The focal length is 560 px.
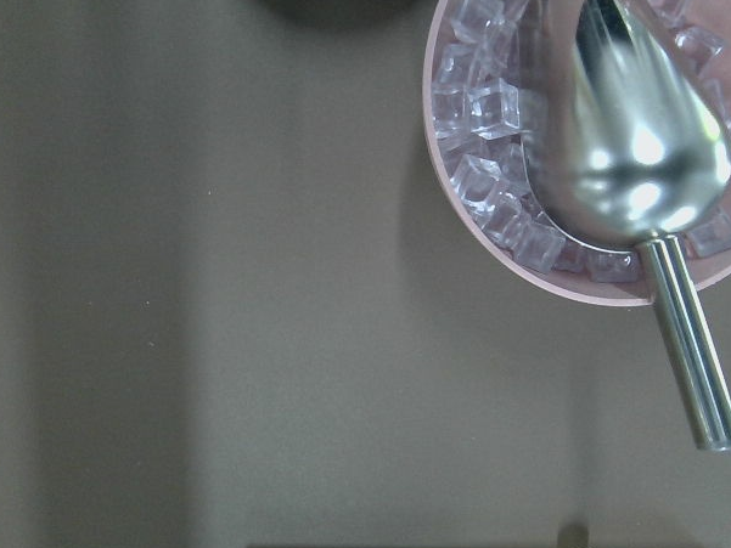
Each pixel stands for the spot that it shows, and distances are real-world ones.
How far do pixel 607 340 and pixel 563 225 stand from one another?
0.422 ft

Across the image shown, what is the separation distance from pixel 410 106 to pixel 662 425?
27.1 centimetres

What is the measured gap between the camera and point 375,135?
340 millimetres

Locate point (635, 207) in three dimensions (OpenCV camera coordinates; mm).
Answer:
(123, -31, 254)

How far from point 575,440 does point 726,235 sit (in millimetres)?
164

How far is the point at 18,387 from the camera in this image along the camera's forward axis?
33.4 cm

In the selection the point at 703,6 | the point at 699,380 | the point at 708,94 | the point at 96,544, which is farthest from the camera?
the point at 96,544

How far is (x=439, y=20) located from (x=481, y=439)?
25.3cm

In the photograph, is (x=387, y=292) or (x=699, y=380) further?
(x=387, y=292)

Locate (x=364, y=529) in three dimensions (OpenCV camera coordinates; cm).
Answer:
(-0.1, 16.5, 36.4)

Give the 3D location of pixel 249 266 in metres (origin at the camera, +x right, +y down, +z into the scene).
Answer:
(-0.070, -0.004, 0.340)

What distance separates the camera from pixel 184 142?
0.330 metres

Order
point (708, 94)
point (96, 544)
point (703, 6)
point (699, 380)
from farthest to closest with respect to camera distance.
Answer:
point (96, 544) > point (703, 6) > point (708, 94) > point (699, 380)

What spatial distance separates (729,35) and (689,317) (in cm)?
16.8

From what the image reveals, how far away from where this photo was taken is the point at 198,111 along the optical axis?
329 millimetres

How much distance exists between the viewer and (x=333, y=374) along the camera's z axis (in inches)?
13.85

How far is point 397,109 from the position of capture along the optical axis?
1.114 feet

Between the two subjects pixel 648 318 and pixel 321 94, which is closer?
pixel 321 94

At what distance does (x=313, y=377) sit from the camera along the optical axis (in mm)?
351

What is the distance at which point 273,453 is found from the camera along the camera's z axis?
353 millimetres

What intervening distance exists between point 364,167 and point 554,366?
178 millimetres

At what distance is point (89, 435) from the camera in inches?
13.44

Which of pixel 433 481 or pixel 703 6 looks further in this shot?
pixel 433 481
